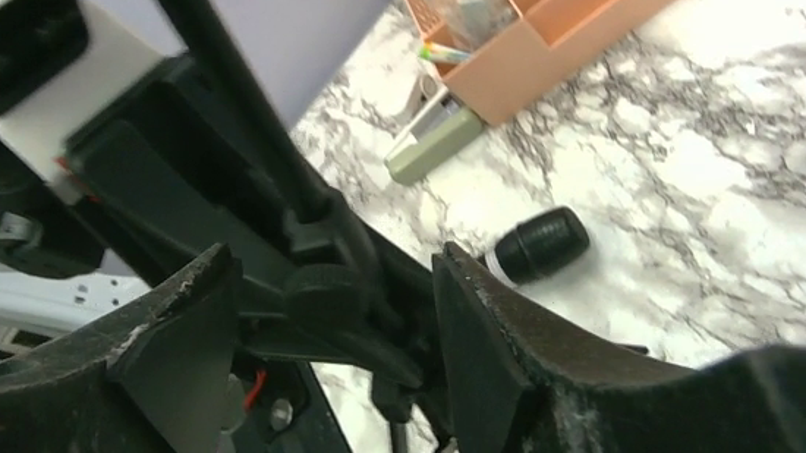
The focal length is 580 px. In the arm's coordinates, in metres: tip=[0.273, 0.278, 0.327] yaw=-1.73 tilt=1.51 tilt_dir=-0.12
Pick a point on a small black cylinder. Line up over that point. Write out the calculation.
Small black cylinder: at (541, 245)
Where the gripper would land: (335, 253)
Offset right in the image ≈ -0.046 m, after correcting for the viewing angle (in raw pixels, the point is right of the landing spot)
Offset up in the image ≈ 0.134 m
Image right, in the arm's axes = (cos(yaw), sin(yaw)) = (cos(-1.73), sin(-1.73)) = (-0.159, -0.987)
Image up, in the arm's axes = (-sin(yaw), cos(yaw)) = (0.987, -0.159)
Move = offset right × image right + offset up × image up = -0.046 × (-0.159, -0.987) + 0.134 × (0.987, -0.159) = (0.140, 0.024) m
Goal = tip + move = (0.273, 0.278) + (0.140, 0.024) = (0.413, 0.302) m
Length of the move = √(0.140² + 0.024²) = 0.142 m
Lined up before moving (within 0.02 m)? 0.142 ≥ 0.02, so no
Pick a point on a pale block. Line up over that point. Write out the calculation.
Pale block: at (434, 138)
Where the gripper would land: (335, 253)
Offset right in the image ≈ -0.128 m, after correcting for the viewing angle (in raw pixels, the point is right of the landing spot)
Offset up in the image ≈ 0.285 m
Image right, in the arm's axes = (cos(yaw), sin(yaw)) = (cos(-1.73), sin(-1.73)) = (-0.159, -0.987)
Image up, in the arm's axes = (-sin(yaw), cos(yaw)) = (0.987, -0.159)
Move = offset right × image right + offset up × image up = -0.128 × (-0.159, -0.987) + 0.285 × (0.987, -0.159) = (0.302, 0.081) m
Goal = tip + move = (0.273, 0.278) + (0.302, 0.081) = (0.575, 0.359) m
Length of the move = √(0.302² + 0.081²) = 0.313 m
Lined up before moving (within 0.02 m)? 0.313 ≥ 0.02, so no
